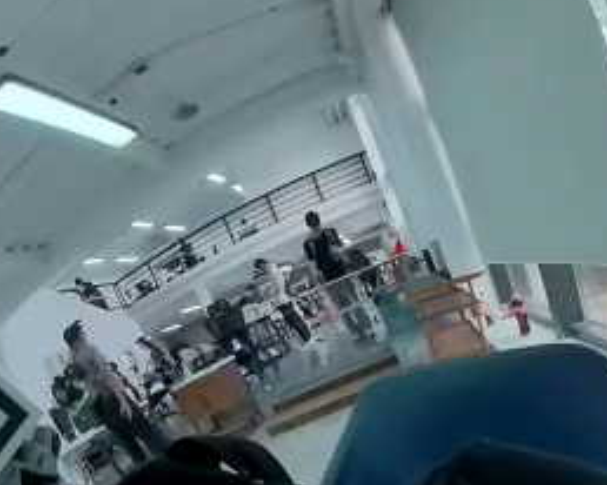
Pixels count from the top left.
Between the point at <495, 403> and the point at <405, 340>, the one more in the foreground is the point at <495, 403>.
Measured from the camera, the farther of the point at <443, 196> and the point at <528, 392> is the point at <443, 196>.
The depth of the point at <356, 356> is 3.4 metres.
